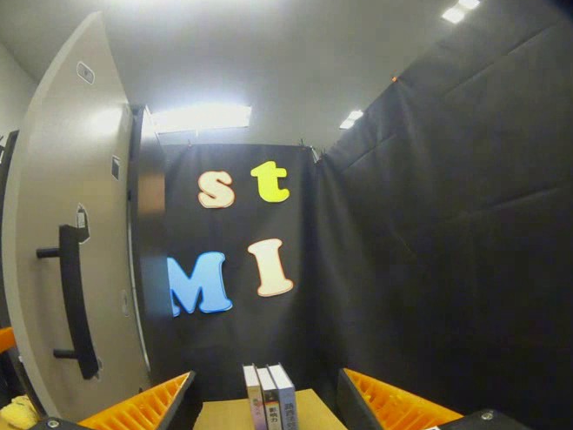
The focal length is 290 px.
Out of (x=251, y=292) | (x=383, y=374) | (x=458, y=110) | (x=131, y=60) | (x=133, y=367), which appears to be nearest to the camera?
(x=133, y=367)

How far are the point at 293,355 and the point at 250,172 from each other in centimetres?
103.3

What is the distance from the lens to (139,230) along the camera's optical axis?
1.561 ft

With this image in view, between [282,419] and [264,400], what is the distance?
0.251ft

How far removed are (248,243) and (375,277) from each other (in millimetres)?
589

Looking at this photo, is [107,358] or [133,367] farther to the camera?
[133,367]

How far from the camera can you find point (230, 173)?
4.609ft

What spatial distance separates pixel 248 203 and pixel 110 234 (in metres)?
1.008

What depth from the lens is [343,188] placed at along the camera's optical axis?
1.242 metres

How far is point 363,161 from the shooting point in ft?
3.587

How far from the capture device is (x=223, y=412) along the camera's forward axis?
682 millimetres

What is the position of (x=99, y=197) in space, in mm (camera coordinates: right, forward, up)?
(-251, 317, 36)

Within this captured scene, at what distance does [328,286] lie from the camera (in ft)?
3.741

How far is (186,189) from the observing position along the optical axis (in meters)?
1.290

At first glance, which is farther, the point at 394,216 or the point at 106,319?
the point at 394,216

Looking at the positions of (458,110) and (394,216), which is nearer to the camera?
(458,110)

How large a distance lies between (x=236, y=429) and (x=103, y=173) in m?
0.823

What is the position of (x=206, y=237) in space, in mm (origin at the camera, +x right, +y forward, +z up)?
(-361, 1219, -109)

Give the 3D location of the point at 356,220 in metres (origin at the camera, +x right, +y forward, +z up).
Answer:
(0.290, 1.138, -0.022)

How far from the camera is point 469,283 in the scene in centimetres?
58.3

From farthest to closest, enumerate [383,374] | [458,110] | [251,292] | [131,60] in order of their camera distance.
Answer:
[131,60] → [251,292] → [383,374] → [458,110]

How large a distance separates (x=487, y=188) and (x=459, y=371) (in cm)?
54.9

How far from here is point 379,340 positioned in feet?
2.852
